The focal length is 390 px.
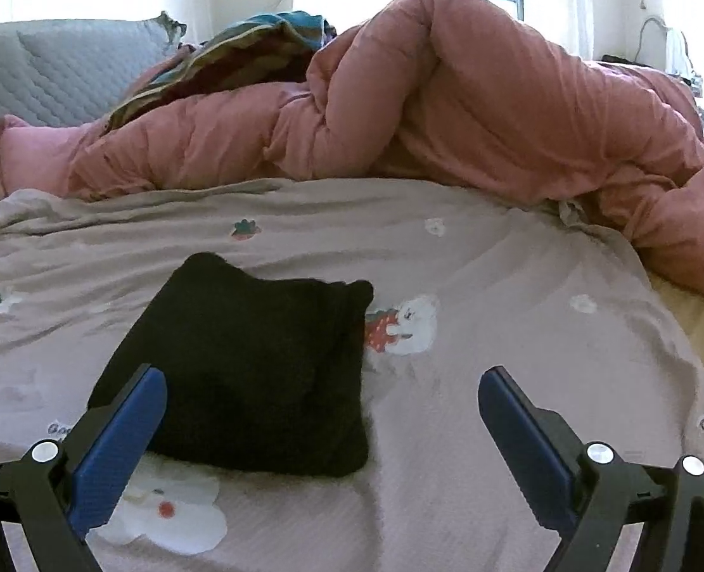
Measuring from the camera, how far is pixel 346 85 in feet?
1.877

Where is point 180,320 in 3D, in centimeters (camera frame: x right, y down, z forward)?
(-14.4, 3.1, 30.8)

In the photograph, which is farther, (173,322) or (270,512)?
(173,322)

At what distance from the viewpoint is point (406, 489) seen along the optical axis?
0.738 feet

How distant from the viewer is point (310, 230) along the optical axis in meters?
0.565

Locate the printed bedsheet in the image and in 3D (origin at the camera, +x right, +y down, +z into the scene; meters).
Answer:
[515, 352], at (0.154, 0.063, 0.341)

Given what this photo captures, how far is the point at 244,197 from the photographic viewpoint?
25.10 inches

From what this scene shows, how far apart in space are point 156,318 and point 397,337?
0.748 feet

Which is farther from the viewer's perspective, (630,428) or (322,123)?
(322,123)

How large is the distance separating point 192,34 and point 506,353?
2611 millimetres

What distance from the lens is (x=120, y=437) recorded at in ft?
0.250

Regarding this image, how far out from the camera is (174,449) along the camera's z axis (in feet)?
0.763

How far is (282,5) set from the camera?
2.138 m

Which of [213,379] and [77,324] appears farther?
[77,324]

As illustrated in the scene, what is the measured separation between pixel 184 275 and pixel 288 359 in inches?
7.13

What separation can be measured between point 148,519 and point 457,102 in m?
0.653

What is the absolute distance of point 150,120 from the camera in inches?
24.75

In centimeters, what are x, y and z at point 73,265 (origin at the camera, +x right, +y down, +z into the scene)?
(-42.3, -2.6, 48.5)
